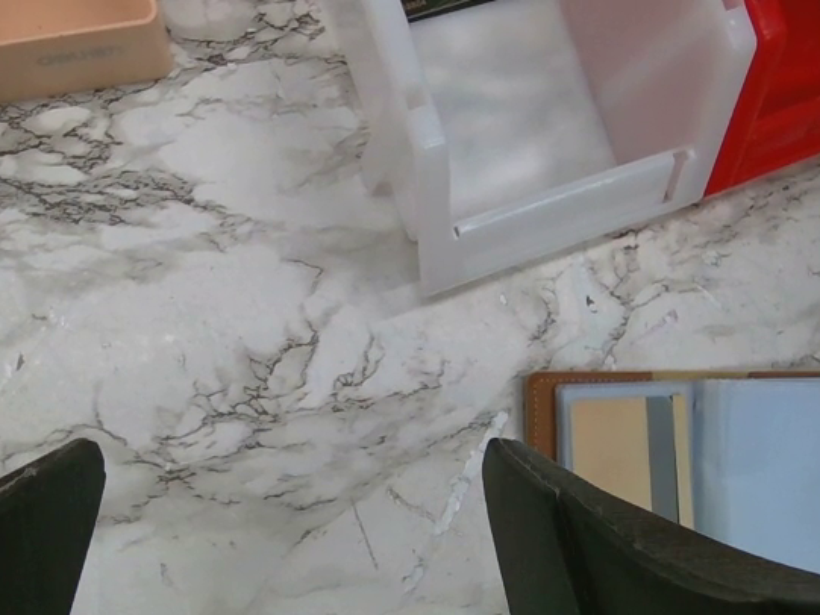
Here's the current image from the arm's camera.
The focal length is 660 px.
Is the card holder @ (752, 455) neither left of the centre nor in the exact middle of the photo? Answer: yes
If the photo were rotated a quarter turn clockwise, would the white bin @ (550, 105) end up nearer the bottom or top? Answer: bottom
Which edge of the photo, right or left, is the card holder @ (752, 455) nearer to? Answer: right
